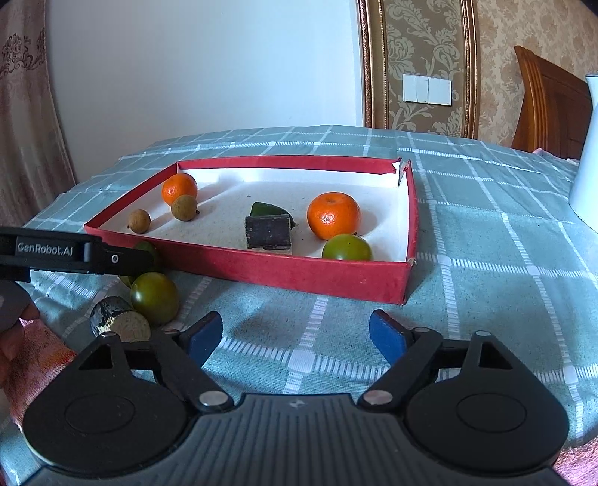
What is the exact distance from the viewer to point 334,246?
18.1 centimetres

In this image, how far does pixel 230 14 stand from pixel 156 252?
2.952 ft

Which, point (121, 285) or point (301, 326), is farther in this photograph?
point (121, 285)

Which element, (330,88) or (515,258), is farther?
(330,88)

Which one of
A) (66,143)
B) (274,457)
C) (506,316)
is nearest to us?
(274,457)

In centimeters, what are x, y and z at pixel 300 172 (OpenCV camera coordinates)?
(0.5, -9.4, 33.4)

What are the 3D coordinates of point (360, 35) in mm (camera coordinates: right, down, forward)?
(188, -625, 629)

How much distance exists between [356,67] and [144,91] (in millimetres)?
751

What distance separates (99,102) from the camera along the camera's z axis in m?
0.796

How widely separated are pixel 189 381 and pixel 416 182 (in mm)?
344

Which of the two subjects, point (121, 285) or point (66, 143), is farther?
point (66, 143)

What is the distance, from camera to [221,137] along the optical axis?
2.140ft

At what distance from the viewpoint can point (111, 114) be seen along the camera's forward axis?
834mm

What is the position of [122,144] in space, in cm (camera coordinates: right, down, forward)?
(-69.9, -42.0, 90.8)

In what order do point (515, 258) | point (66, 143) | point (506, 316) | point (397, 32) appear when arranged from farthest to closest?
point (66, 143) > point (397, 32) > point (515, 258) > point (506, 316)

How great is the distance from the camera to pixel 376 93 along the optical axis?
2.380 ft

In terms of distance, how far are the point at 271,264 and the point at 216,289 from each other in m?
0.053

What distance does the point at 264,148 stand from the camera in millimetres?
505

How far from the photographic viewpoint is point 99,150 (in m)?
0.909

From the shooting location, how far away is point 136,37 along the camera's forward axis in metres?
0.672

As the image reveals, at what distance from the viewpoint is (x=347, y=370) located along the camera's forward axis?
13.8cm

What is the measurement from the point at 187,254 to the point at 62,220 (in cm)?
36.5

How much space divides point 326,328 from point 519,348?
0.425 feet
